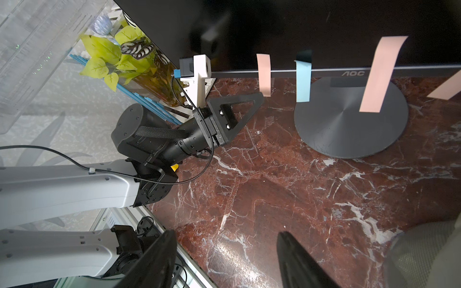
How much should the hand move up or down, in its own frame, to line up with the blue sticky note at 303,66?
The TCP, moving up or down in the gripper's own frame to center on the blue sticky note at 303,66, needs to go 3.1 inches up.

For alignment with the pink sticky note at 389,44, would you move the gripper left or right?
Right, no doubt.

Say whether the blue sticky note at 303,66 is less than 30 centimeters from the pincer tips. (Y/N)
Y

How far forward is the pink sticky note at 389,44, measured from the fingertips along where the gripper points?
Close to 5.0 inches.

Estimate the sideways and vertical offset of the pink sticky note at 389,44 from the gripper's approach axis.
The gripper should go 6.5 inches right and 3.9 inches up.

